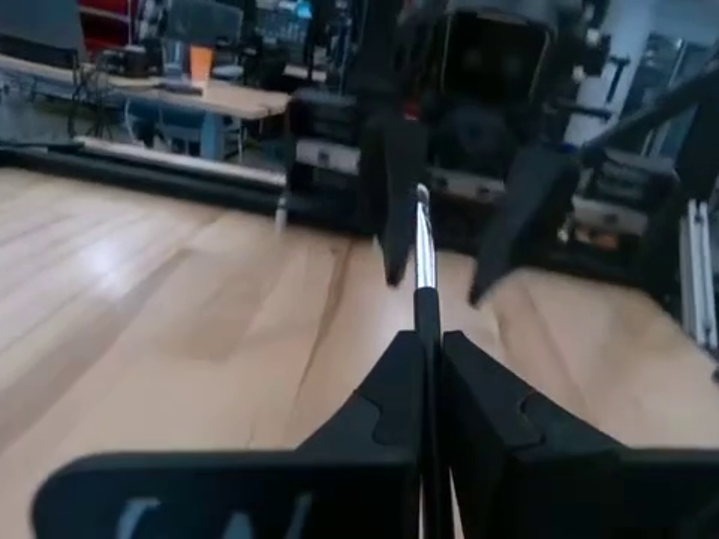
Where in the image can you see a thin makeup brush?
[424,255]

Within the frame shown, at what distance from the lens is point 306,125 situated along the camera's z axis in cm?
24.5

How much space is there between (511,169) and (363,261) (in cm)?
27.6

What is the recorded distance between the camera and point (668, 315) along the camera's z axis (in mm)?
475

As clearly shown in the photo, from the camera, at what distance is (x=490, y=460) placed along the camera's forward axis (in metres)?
0.066

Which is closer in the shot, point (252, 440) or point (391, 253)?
point (391, 253)

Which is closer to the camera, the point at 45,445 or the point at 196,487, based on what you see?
the point at 196,487

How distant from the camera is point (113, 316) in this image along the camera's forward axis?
1.048 ft

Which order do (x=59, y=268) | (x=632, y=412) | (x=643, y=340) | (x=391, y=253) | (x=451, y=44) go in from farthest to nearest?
(x=643, y=340) > (x=59, y=268) > (x=632, y=412) > (x=451, y=44) > (x=391, y=253)

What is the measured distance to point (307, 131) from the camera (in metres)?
0.246

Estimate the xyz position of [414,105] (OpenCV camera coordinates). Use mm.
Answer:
(26, -78, 230)

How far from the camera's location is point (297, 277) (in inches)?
16.26

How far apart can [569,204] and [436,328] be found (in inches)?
5.74

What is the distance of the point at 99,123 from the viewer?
1.783 m

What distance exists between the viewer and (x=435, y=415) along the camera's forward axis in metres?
0.092

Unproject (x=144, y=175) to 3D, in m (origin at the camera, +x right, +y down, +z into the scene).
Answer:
(-0.236, -0.103, 0.548)

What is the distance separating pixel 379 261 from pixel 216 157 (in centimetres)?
174.6

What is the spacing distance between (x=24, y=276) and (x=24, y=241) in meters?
0.061
